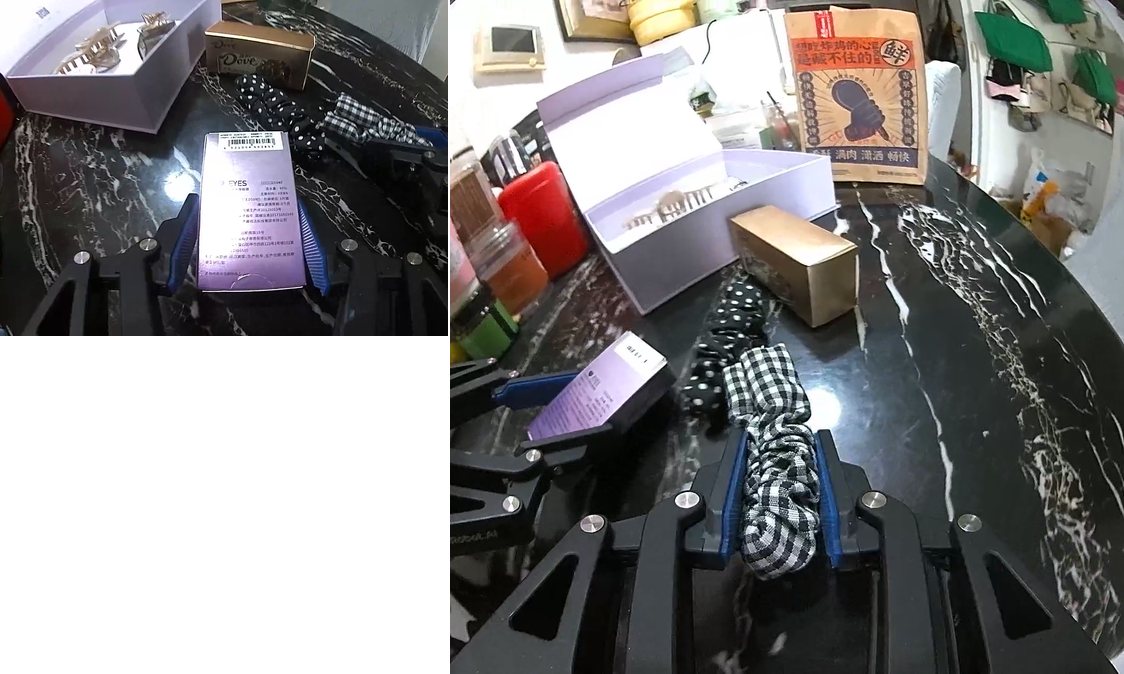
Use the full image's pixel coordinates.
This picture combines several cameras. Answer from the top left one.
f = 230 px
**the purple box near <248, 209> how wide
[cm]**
5

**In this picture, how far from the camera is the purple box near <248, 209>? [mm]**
111

